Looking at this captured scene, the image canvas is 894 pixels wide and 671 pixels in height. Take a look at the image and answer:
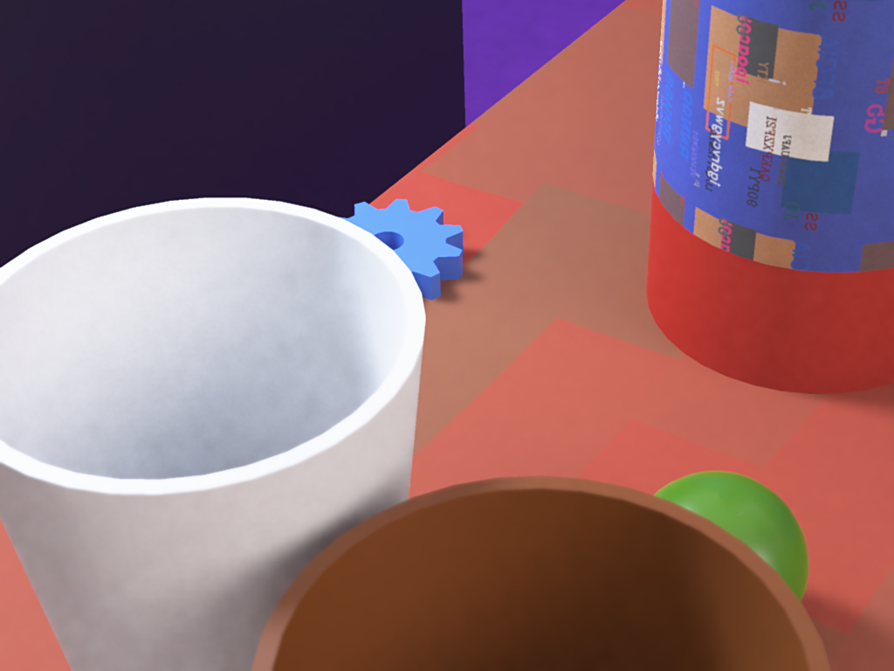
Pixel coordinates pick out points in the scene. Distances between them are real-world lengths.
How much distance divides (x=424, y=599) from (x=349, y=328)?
62mm

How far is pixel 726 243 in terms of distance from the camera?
1.316 ft

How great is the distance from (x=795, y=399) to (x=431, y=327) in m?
0.10

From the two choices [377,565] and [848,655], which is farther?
[848,655]

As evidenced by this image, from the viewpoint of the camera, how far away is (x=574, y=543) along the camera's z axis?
261mm

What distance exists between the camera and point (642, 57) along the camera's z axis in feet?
1.88

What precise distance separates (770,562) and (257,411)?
0.366 ft

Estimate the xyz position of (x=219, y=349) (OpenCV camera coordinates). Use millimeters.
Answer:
(-46, 3, 317)

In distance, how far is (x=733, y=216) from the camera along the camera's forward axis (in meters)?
0.40

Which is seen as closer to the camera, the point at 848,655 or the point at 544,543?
the point at 544,543

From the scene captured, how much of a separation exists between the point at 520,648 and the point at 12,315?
110mm

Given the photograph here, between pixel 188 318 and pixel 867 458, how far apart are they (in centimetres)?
18.4

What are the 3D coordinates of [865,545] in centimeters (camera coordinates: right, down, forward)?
(10.0, 5.0, 37.3)

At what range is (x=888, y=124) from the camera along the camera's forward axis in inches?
14.47

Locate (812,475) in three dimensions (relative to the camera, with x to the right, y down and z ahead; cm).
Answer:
(9.2, 3.5, 39.3)

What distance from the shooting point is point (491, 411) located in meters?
0.42

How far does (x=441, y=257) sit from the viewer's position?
0.46m

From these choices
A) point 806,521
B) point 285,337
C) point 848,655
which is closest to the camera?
point 285,337

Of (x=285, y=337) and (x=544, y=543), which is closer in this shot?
(x=544, y=543)

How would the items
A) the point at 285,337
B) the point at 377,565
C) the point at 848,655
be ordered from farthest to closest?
1. the point at 848,655
2. the point at 285,337
3. the point at 377,565

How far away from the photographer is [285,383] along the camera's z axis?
0.32 m

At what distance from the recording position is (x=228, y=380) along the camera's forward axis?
1.052 ft

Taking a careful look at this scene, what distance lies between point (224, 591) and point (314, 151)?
29.63 inches
